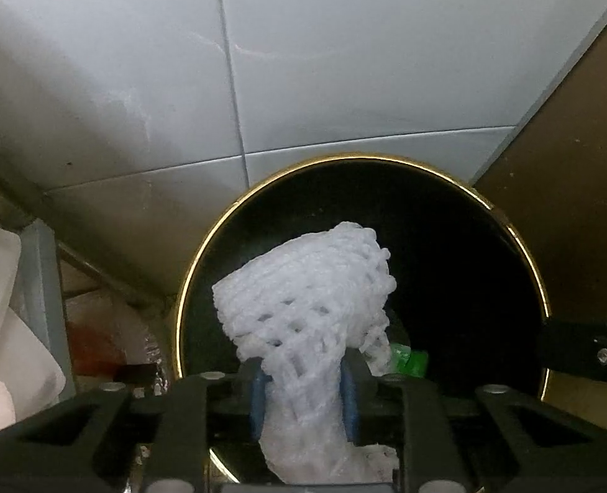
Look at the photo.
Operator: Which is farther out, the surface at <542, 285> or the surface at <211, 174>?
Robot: the surface at <211, 174>
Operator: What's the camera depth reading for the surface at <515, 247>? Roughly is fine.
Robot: 27 cm
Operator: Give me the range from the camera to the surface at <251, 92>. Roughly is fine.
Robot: 26 cm
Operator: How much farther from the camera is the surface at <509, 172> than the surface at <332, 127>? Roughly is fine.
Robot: 6 cm
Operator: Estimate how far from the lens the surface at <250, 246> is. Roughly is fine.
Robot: 30 cm
